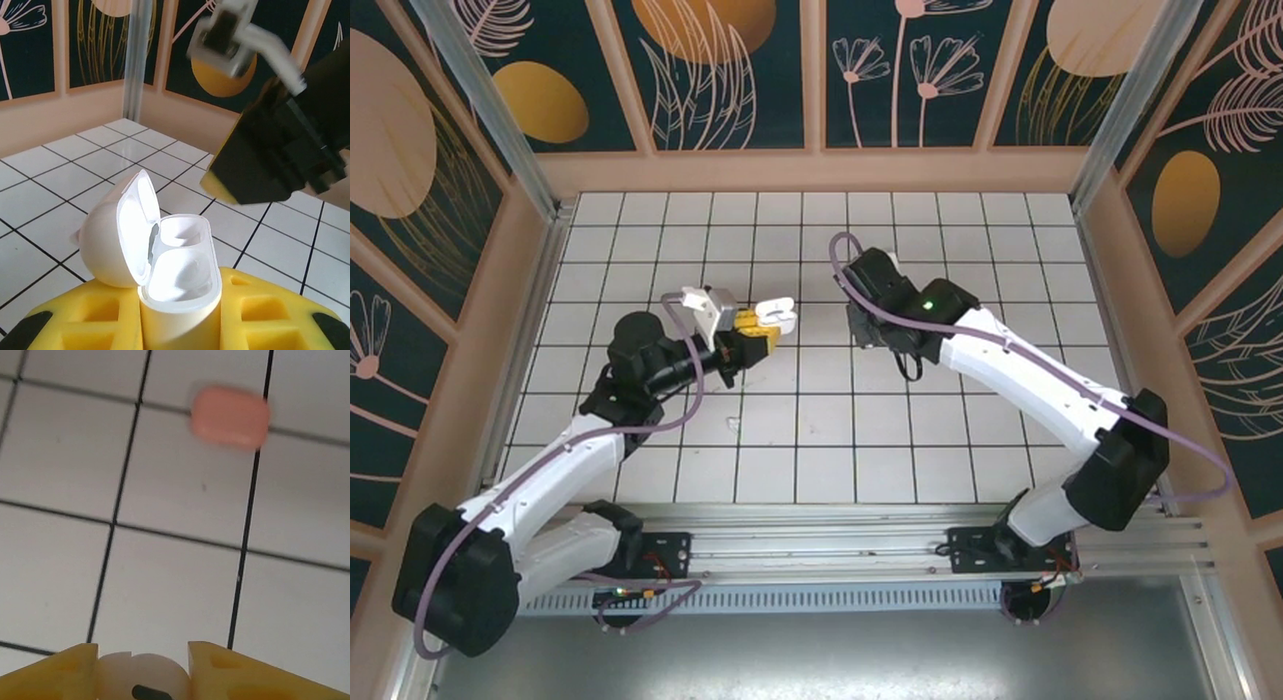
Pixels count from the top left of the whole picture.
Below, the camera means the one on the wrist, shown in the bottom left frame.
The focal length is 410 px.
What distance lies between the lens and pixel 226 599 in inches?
12.03

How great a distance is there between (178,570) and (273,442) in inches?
5.04

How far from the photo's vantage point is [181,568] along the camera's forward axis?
1.001ft

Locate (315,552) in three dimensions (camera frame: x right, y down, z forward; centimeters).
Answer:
(10.5, 2.1, 32.1)

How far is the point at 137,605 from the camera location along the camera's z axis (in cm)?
29.6

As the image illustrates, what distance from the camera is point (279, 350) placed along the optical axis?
1.141 ft

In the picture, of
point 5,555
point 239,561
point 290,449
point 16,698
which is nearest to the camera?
point 16,698

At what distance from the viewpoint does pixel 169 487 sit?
315 millimetres

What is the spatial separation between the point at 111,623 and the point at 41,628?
0.162ft

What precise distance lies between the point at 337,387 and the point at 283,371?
47 millimetres

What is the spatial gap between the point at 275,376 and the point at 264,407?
0.045 metres

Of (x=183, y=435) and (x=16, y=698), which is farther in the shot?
(x=183, y=435)

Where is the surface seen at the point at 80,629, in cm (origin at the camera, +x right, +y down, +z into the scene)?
(-6.8, 7.4, 28.8)

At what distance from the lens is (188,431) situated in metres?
0.325

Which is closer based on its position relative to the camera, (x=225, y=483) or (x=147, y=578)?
(x=147, y=578)

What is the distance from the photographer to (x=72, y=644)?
286mm

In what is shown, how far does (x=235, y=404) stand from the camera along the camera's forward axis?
31.4 centimetres

